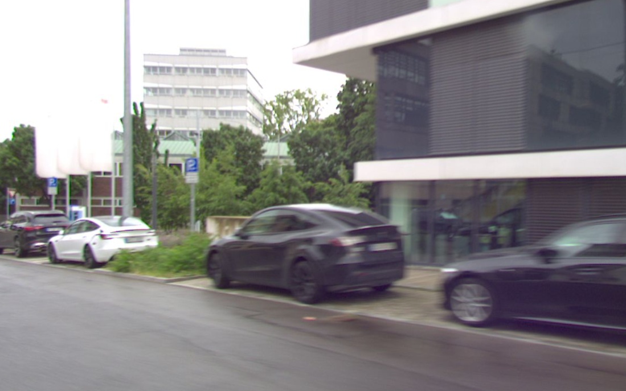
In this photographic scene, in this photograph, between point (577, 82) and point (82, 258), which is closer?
point (577, 82)

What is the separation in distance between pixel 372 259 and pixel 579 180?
5.24 m

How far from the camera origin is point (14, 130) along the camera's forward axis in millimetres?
62931

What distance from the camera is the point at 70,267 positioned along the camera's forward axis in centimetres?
1705

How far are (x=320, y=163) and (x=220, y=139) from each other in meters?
10.7

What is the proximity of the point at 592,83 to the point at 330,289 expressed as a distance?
6.68 metres

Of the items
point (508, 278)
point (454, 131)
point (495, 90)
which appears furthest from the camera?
point (454, 131)

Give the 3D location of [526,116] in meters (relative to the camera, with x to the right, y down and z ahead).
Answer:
(4.67, -1.70, 11.96)

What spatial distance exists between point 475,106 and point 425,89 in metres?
1.61

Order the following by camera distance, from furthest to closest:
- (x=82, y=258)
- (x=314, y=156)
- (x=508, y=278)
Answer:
1. (x=314, y=156)
2. (x=82, y=258)
3. (x=508, y=278)

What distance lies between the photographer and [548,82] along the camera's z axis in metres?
11.5

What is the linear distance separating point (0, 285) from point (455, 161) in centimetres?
1045

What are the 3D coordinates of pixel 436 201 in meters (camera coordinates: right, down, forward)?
(3.12, 0.15, 13.99)

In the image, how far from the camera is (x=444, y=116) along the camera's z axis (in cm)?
1369

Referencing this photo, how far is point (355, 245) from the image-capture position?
29.5 ft

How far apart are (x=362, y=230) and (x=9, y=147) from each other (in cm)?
5966

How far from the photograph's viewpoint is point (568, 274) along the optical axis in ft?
19.7

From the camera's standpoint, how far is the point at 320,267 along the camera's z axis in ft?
29.8

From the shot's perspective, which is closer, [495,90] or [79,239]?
[495,90]

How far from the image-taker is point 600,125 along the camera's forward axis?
10667 millimetres

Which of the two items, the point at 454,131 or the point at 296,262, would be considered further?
the point at 454,131

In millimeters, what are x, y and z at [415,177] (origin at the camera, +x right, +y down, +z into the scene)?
(2577, -424, 13989)

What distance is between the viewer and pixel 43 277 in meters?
14.8
